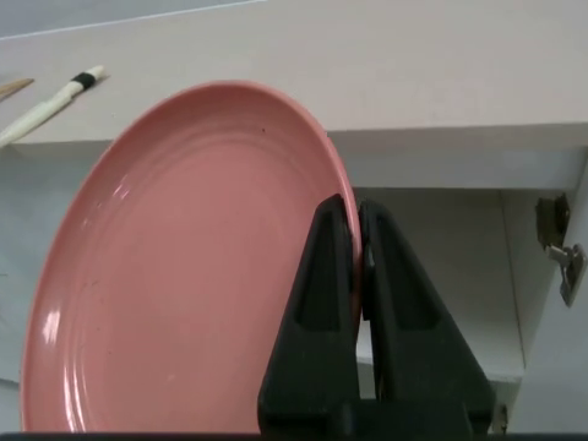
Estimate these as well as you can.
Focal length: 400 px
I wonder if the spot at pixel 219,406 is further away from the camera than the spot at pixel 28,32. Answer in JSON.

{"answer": false}

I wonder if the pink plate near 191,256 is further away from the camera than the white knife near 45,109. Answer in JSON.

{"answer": false}

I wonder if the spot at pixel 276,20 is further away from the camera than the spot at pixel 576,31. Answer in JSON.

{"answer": true}

